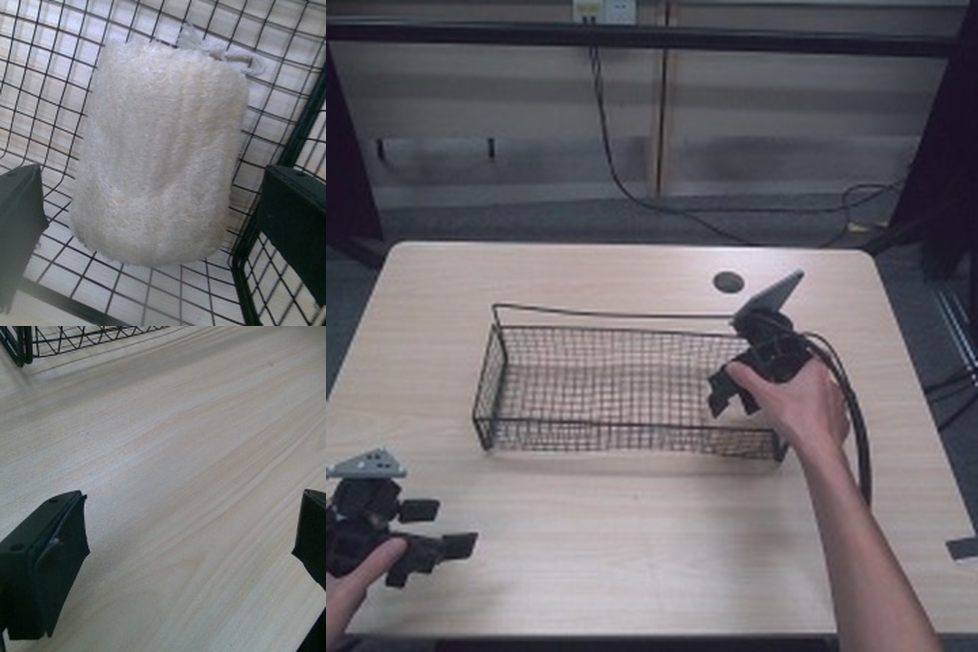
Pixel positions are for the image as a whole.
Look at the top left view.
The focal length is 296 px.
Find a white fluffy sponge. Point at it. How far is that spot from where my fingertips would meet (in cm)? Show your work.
Where the fingertips would meet: pixel (148, 180), depth ≈ 11.2 cm
White fluffy sponge: pixel (160, 157), depth ≈ 9.9 cm
Ahead = object depth − fingertip depth = 9.9 − 11.2 = -1.3 cm
Right of the fingertips ≈ 0.3 cm
Down from the fingertips ≈ -0.8 cm
Distance = √(ahead² + right² + down²) = √((-1.3)² + 0.3² + (-0.8)²) = 1.6 cm
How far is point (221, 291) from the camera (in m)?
0.167
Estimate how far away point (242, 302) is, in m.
0.129
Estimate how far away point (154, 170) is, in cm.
10.0
